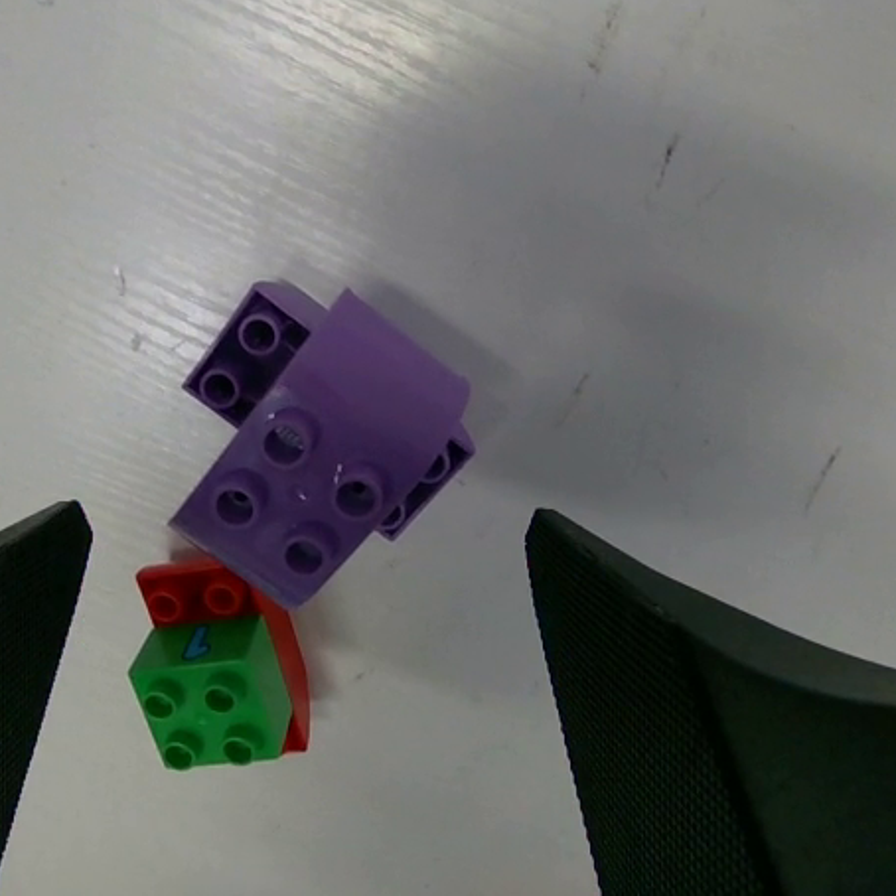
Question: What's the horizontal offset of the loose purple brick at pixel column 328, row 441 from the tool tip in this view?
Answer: 0.2 in right.

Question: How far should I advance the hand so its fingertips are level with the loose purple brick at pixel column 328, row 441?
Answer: 0.2 in.

